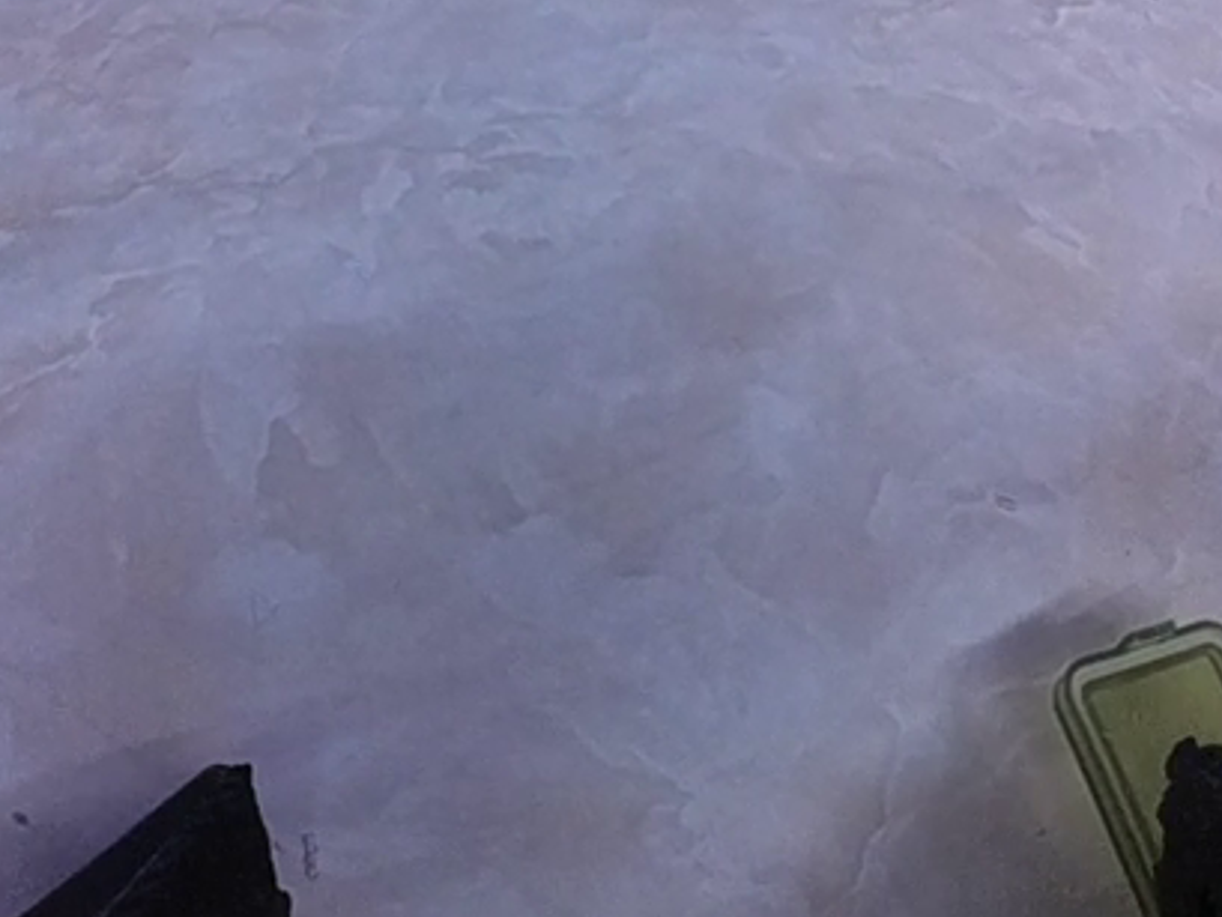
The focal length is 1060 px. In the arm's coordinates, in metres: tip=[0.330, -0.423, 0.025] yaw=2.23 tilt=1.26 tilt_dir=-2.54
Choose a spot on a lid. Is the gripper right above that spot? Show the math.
Lid: pixel (1172, 685)
Going straight down, the gripper lands at: (684, 879)
Offset right in the image ≈ 0.056 m
Offset up in the image ≈ 0.016 m
Image right, in the arm's axes = (cos(yaw), sin(yaw)) = (cos(2.23), sin(2.23)) = (-0.612, 0.790)
Image up, in the arm's axes = (-sin(yaw), cos(yaw)) = (-0.790, -0.612)
Move = offset right * image right + offset up * image up = 0.056 * (-0.612, 0.790) + 0.016 * (-0.790, -0.612) = (-0.047, 0.034) m
Goal = tip + move = (0.330, -0.423) + (-0.047, 0.034) = (0.283, -0.389) m
Length of the move = sqrt((-0.047)^2 + 0.034^2) = 0.058 m
Lined up (within 0.02 m)? 0.058 >= 0.02, so no
